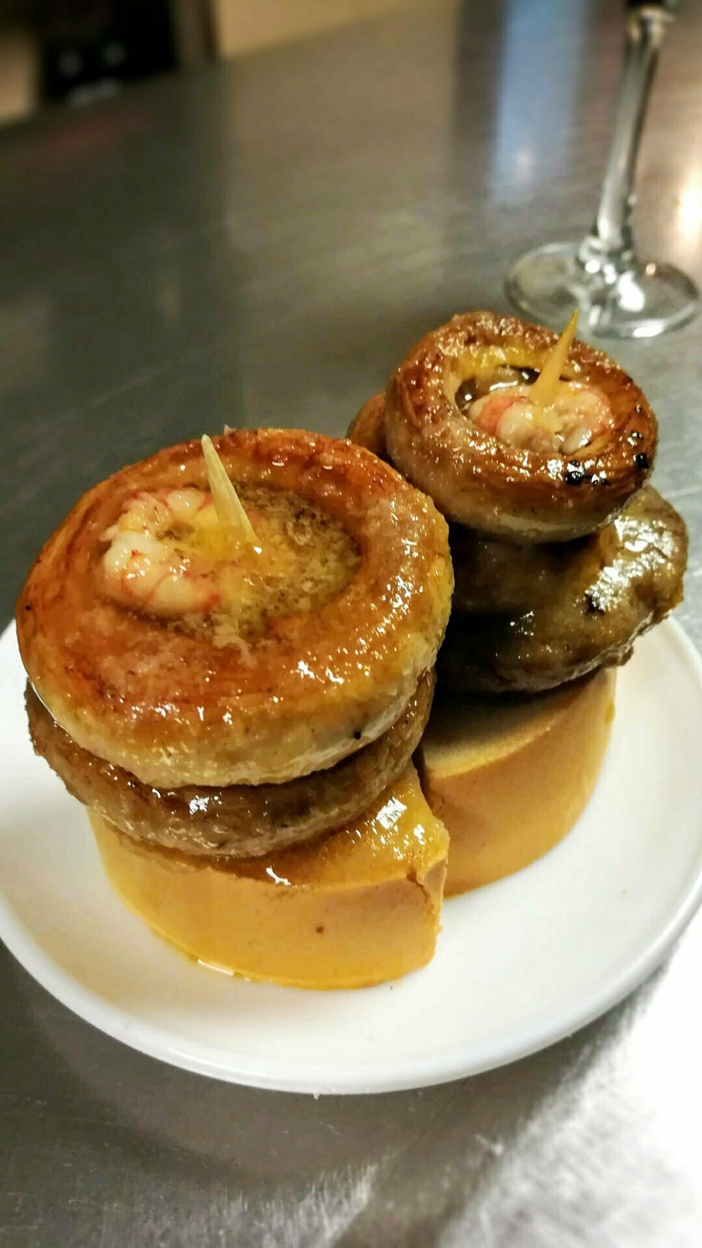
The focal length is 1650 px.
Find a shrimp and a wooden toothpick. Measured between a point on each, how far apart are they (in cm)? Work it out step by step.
Shrimp: at (543, 421), depth ~ 27.2 cm
Wooden toothpick: at (226, 497), depth ~ 24.5 cm
Difference in the image plane ~ 5.2 cm
Depth difference = 27.2 - 24.5 = 2.7 cm
Distance = sqrt(difference in the image plane**2 + depth difference**2) = sqrt(5.2**2 + 2.7**2) = 5.9 cm
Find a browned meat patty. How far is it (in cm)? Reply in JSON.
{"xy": [233, 803], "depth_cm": 24.2}
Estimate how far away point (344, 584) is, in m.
0.248
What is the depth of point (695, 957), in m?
0.293
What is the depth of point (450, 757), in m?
0.278
